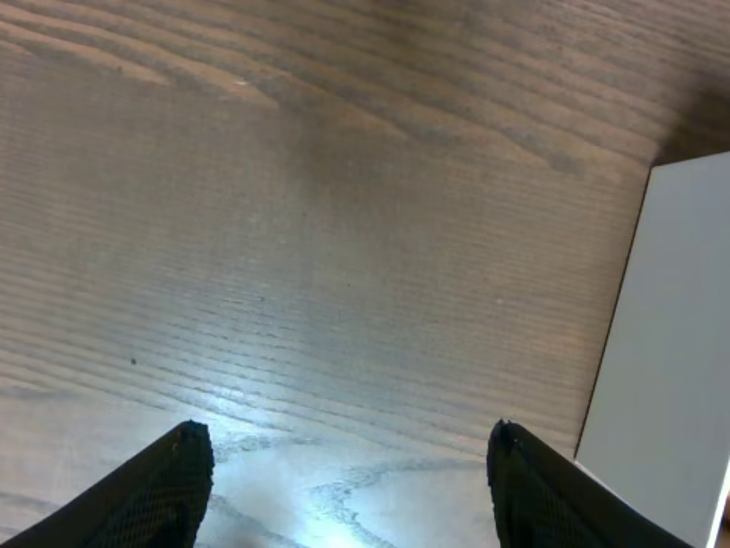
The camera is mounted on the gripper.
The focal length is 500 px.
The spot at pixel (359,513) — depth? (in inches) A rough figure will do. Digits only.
12
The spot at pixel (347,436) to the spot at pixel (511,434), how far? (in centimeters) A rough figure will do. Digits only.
22
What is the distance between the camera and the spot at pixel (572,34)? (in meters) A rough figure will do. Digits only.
0.29
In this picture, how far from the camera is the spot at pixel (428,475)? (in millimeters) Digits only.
298
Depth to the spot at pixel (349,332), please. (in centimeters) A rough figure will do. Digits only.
29
